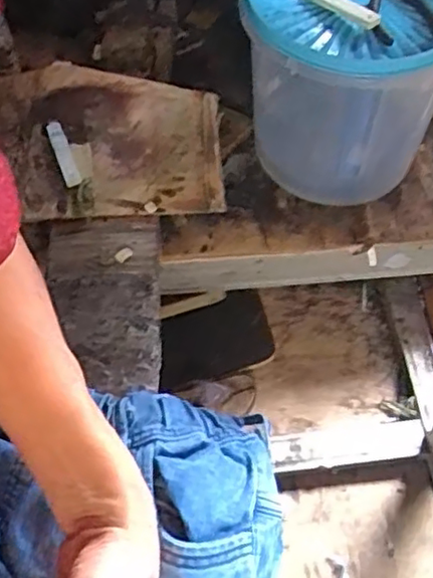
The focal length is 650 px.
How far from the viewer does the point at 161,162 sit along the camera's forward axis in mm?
617

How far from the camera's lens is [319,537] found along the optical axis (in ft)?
4.245

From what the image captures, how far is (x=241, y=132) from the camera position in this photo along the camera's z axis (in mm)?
730

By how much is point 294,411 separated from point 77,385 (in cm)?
104.9

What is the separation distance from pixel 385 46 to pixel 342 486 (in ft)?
3.294

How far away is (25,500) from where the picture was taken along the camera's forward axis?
17.73 inches

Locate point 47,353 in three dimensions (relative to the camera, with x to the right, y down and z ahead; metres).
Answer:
(-0.098, 0.037, 0.390)

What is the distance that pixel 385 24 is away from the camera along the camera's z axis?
511 mm

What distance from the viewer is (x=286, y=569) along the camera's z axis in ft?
4.202

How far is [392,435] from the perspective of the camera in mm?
1343

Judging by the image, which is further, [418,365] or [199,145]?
[418,365]

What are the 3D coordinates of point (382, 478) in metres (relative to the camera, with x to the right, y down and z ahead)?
(0.333, 0.379, 1.327)

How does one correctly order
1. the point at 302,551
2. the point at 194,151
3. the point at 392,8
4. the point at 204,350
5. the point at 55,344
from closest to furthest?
the point at 55,344 < the point at 392,8 < the point at 194,151 < the point at 302,551 < the point at 204,350

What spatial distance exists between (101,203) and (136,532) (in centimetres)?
30.3

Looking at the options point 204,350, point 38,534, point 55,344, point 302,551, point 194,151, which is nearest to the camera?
point 55,344

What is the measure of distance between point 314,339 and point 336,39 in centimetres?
102.6

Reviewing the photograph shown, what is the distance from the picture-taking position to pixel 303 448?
1321mm

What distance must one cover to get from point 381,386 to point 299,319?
0.232 m

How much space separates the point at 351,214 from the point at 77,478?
376 millimetres

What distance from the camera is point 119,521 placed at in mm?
382

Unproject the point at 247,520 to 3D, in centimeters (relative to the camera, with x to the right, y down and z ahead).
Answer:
(2.2, 15.8, 46.2)

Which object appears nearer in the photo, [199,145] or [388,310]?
[199,145]

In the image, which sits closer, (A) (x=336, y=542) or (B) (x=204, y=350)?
(A) (x=336, y=542)
